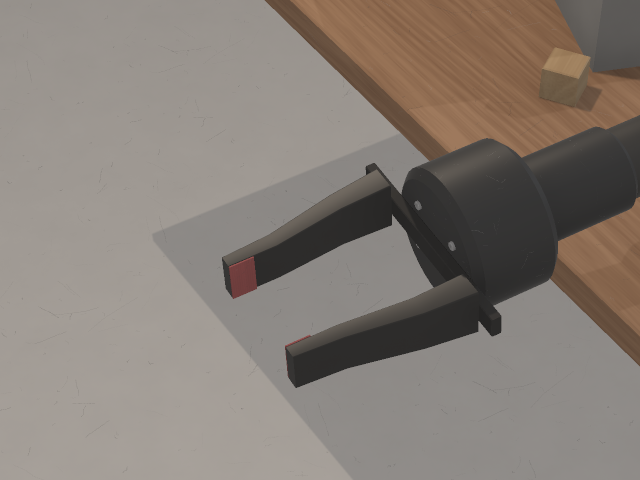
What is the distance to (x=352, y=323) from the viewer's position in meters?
0.97

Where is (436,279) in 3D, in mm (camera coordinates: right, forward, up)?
(62, 1045, -21)

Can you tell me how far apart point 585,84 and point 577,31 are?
64 mm

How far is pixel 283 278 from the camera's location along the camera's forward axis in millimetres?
2311

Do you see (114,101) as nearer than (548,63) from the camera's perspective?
No

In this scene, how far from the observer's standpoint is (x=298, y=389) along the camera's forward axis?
218.3 centimetres

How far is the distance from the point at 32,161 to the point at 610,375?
2.520ft

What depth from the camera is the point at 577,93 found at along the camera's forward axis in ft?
5.10

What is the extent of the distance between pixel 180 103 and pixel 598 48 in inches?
41.18

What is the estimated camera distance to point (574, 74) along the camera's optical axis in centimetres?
154.4

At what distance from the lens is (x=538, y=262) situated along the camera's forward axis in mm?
1008

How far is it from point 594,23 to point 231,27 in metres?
1.15

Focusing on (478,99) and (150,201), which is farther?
(150,201)

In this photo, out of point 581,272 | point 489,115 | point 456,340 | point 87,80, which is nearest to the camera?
point 581,272

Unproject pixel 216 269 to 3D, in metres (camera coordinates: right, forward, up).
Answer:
(-0.122, 2.321, -0.035)

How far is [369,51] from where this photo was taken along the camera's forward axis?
1.61m

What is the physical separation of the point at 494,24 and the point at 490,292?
671 millimetres

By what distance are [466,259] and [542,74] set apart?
1.919 ft

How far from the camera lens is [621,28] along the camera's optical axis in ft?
5.15

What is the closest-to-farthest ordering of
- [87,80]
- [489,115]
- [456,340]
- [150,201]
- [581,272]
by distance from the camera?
[581,272], [489,115], [456,340], [150,201], [87,80]

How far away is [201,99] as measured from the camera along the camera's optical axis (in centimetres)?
255.1

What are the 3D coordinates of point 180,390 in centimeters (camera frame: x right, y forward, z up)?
(-15.4, 217.9, -16.6)
